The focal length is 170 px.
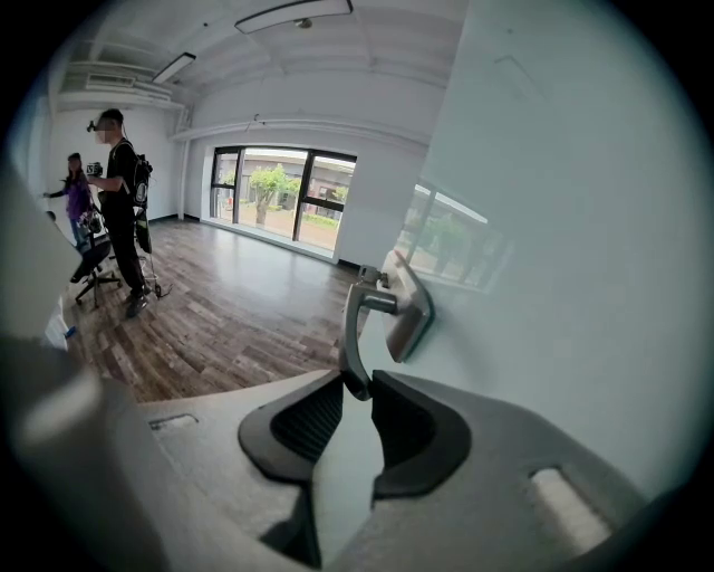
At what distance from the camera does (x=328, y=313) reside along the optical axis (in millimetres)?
1617

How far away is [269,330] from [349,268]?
161.4cm

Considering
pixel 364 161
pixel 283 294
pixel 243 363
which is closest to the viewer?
pixel 243 363

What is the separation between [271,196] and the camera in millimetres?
2634

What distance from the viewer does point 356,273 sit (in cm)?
252.5

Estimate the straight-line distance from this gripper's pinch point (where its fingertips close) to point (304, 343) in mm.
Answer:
1286

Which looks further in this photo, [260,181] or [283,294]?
[260,181]

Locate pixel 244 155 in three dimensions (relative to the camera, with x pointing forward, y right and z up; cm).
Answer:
(235.2, -217.6, 246.5)

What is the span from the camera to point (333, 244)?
2749mm

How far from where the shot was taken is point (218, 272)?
163.1cm

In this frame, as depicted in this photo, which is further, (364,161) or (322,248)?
(322,248)

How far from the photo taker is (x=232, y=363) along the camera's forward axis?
3.005ft

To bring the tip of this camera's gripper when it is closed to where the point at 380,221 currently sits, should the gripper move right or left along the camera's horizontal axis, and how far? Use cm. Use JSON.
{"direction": "right", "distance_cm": 30.4}

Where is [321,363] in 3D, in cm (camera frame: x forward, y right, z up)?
(114.9, -27.5, -56.9)

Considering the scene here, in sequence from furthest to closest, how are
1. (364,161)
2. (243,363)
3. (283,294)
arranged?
(364,161), (283,294), (243,363)

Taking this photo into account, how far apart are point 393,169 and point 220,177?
3389 millimetres

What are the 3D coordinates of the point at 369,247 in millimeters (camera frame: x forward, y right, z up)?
(2421, 150, 561)

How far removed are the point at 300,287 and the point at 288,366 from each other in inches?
39.01

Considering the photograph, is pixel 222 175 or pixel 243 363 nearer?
pixel 243 363

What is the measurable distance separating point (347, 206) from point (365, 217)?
31.4 centimetres

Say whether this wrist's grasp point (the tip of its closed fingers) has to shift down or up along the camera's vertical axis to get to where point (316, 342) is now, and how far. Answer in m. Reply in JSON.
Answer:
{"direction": "down", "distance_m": 0.404}

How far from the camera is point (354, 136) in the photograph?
190.0cm

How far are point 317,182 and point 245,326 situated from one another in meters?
2.348

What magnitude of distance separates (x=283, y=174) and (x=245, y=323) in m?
2.551

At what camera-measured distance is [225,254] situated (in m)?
1.987

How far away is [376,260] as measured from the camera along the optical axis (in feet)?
8.092

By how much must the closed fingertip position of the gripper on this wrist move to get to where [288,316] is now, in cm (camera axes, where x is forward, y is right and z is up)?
(133.0, -63.5, -22.6)
